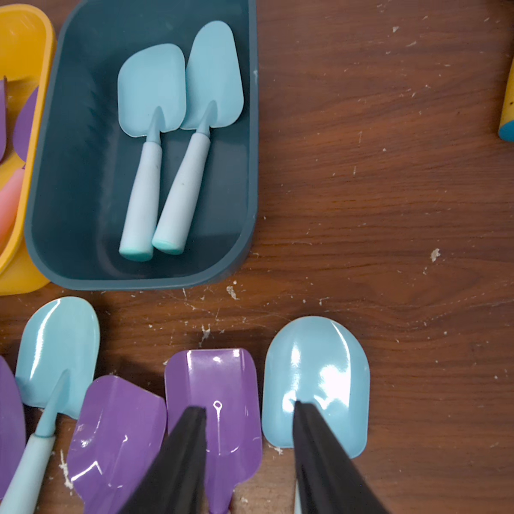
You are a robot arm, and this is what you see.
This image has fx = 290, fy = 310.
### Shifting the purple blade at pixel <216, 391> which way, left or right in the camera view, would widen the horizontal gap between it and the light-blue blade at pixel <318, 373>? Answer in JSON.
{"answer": "left"}

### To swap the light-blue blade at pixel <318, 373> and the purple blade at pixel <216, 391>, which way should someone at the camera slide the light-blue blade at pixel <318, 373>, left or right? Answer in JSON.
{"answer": "left"}

